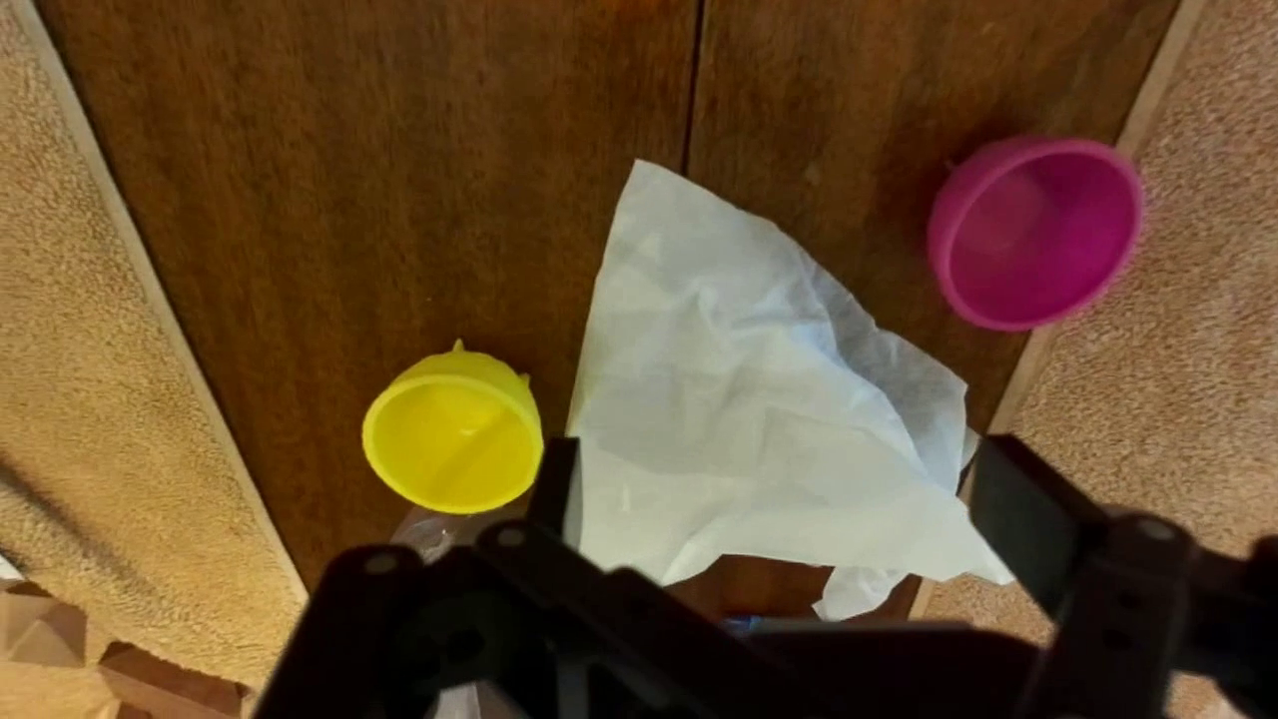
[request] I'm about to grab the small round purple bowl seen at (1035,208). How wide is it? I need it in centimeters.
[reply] About 6.2cm.
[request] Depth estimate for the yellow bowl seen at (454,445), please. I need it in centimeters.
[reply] It's about 26.7cm away.
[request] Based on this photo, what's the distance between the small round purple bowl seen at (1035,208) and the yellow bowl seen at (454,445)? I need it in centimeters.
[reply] I get 21.3cm.
